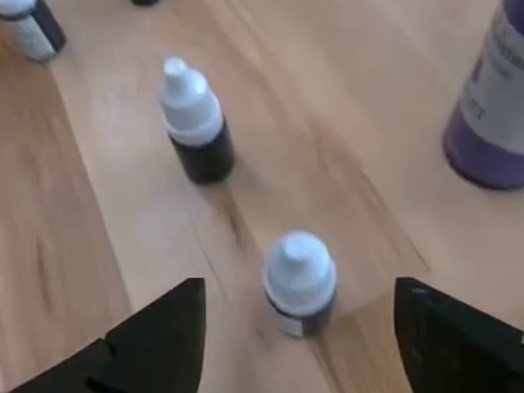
<question>Reading the image from its top edge downward, does the white-capped small bottle located at (300, 269) come before the tiny bottle located at (193, 120)?
[A] no
[B] yes</question>
<answer>[A] no</answer>
<question>If you edit the photo so the tiny bottle located at (193, 120) and the white-capped small bottle located at (300, 269) trade places, would the white-capped small bottle located at (300, 269) then be on the right or left of the tiny bottle located at (193, 120)?
[A] right
[B] left</question>
<answer>[B] left</answer>
<question>If the picture were mirrored horizontally, on which side of the tiny bottle located at (193, 120) would the white-capped small bottle located at (300, 269) show up, left or right?
[A] right
[B] left</question>
<answer>[B] left</answer>
